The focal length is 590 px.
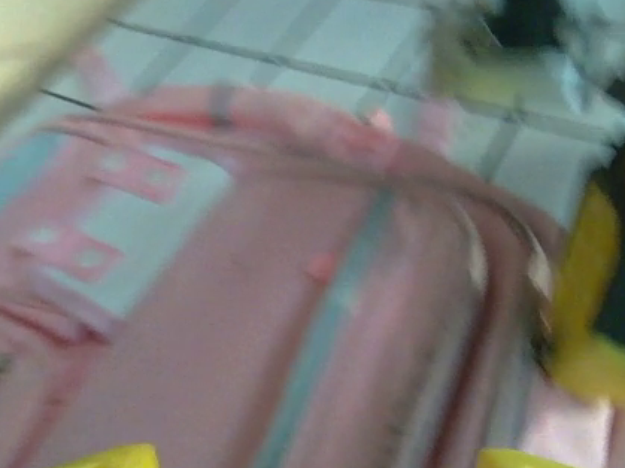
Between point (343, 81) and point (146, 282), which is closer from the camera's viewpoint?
point (146, 282)

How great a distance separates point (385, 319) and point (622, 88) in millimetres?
115

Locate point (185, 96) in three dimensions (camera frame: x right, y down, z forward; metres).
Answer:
(-0.079, -0.086, 0.371)

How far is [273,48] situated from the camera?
50.1cm

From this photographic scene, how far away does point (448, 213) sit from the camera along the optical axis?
25.4 cm

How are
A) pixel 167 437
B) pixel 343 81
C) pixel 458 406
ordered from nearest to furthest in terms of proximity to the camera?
pixel 458 406 < pixel 167 437 < pixel 343 81

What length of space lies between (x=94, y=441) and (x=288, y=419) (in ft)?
0.261

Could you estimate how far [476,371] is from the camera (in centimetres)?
20.4

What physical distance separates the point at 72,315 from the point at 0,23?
0.375 meters

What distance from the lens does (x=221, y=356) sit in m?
0.243

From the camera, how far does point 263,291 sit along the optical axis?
0.258m

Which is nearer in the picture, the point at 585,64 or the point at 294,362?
the point at 585,64

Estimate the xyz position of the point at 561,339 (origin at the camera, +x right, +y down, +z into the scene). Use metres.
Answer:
(0.077, 0.033, 0.181)

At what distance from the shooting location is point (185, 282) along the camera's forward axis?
10.68 inches

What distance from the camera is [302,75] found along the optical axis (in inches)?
18.65

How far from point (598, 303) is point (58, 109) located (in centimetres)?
48.8

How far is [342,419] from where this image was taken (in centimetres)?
21.6

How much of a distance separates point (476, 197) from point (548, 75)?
0.123m

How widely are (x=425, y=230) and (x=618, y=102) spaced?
95 mm

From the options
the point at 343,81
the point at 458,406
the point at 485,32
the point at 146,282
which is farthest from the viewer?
the point at 343,81

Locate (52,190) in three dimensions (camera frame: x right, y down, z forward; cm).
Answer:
(-14.5, -2.4, 33.0)

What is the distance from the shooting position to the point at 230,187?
0.991 ft
